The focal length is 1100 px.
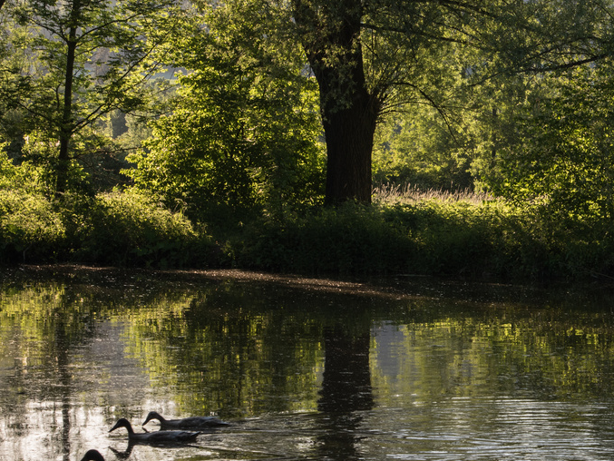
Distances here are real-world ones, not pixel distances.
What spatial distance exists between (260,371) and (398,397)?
1.84 m

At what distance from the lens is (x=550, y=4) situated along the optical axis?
21.3 meters

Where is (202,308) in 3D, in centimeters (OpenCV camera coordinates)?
(-149, 114, 1634)

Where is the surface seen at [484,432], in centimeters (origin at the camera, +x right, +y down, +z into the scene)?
(124, 141, 758)

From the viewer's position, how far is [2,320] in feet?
48.0

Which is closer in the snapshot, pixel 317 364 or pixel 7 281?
pixel 317 364

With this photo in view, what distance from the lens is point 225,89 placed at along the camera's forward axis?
27.4 meters

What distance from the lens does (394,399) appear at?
29.0ft

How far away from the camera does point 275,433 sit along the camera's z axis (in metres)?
7.64

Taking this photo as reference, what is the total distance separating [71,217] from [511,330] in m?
14.0

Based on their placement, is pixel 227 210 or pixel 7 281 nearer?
pixel 7 281

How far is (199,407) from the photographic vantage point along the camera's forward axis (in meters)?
8.60

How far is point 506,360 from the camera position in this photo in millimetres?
11099

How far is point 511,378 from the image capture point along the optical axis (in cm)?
995

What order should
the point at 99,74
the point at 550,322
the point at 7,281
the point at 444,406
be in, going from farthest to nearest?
the point at 99,74, the point at 7,281, the point at 550,322, the point at 444,406

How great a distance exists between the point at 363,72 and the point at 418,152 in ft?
98.3

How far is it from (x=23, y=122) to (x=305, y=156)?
8110 mm

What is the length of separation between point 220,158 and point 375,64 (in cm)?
485

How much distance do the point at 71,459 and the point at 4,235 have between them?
18.6m

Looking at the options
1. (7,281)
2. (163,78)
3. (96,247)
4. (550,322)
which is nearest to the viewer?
(550,322)

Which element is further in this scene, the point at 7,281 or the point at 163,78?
the point at 163,78

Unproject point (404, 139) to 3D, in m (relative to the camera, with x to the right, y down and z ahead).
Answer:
(4.89, -4.57, 55.26)

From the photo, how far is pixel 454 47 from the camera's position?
24474 millimetres
